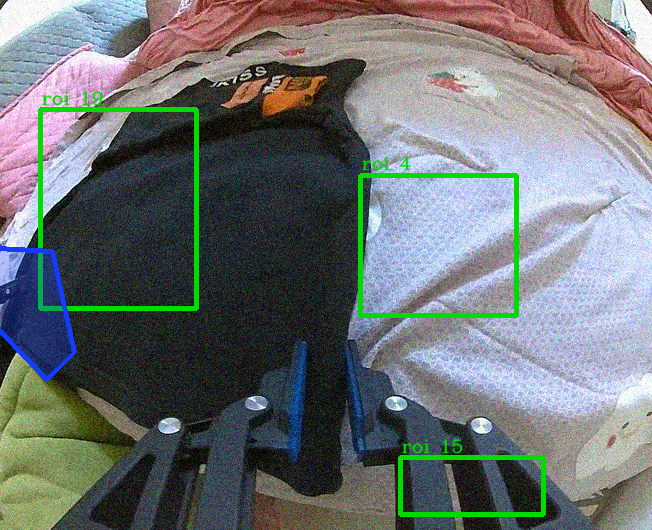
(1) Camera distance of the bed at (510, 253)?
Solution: about 13.0 cm
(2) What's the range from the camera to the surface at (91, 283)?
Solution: about 16.2 cm
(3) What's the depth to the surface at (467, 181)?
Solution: about 16.5 cm
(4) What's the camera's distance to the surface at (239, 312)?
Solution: about 13.5 cm
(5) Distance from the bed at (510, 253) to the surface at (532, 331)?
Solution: about 4.4 cm
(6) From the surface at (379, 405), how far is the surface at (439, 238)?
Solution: about 9.7 cm
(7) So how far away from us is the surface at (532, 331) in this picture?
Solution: about 10.8 cm
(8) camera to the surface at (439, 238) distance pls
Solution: about 14.1 cm
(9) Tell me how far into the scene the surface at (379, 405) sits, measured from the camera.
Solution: about 7.6 cm
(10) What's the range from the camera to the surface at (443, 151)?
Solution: about 18.4 cm
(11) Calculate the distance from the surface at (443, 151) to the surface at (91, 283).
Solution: about 28.7 cm
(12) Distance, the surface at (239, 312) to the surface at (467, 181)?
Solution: about 16.2 cm
